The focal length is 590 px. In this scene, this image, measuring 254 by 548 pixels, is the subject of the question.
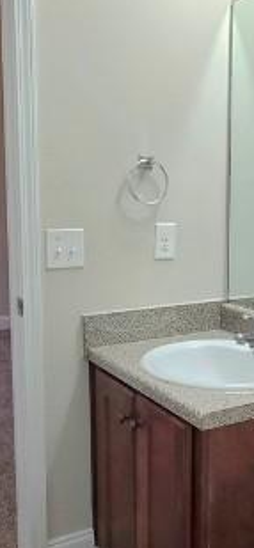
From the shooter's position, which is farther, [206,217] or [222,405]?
[206,217]

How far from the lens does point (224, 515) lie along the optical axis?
1.39 m

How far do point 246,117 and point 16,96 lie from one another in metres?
0.80

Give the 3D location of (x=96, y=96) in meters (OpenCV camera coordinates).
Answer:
(-0.09, -0.55, 1.83)

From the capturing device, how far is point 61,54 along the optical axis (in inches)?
69.6

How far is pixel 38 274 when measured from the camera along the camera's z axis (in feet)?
5.87

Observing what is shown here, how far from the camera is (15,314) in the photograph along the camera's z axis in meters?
1.85

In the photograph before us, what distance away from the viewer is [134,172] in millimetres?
1920

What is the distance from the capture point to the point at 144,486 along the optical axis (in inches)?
63.5

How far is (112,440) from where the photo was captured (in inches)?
70.6

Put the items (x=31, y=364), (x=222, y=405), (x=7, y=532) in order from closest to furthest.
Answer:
(x=222, y=405) < (x=31, y=364) < (x=7, y=532)

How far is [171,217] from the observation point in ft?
6.58

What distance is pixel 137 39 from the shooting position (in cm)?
187

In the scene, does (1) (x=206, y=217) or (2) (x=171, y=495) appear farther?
(1) (x=206, y=217)

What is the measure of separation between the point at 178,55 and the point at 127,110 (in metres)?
0.28

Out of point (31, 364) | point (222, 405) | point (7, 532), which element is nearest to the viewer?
point (222, 405)

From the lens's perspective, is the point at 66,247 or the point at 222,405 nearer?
the point at 222,405

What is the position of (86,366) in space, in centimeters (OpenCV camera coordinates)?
(-13, 30, 192)

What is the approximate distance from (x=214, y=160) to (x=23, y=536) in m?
1.42

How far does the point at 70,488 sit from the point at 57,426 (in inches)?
9.2

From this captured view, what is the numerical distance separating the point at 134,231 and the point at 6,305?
345cm

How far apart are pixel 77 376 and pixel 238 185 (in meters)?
0.87

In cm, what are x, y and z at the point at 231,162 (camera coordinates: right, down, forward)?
(38, -40, 208)
